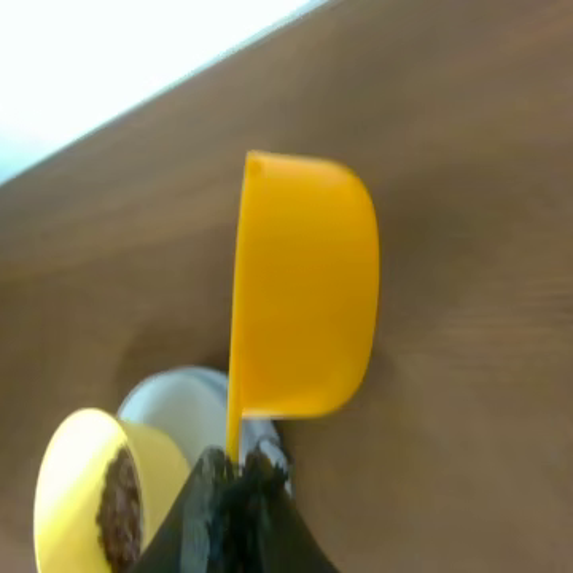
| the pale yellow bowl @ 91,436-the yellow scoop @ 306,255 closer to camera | yellow scoop |
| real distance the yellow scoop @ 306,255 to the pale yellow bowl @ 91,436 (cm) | 26.7 |
